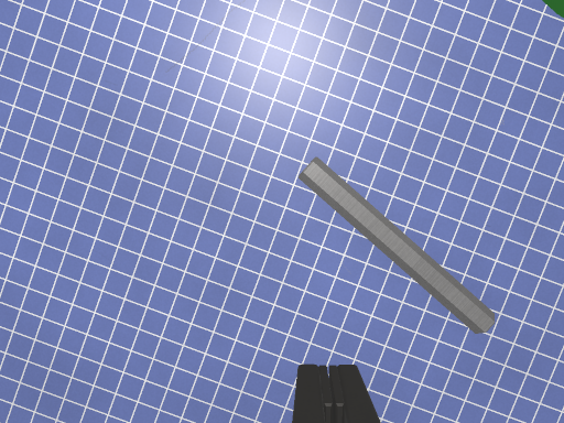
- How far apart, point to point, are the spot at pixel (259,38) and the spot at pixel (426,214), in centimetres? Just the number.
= 8.6
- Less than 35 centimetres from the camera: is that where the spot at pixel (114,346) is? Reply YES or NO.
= YES
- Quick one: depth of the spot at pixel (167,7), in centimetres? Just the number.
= 16.7
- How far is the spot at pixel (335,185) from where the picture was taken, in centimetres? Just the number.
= 16.2
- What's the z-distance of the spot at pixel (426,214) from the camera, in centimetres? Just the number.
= 17.0
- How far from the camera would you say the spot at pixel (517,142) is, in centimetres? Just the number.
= 16.9
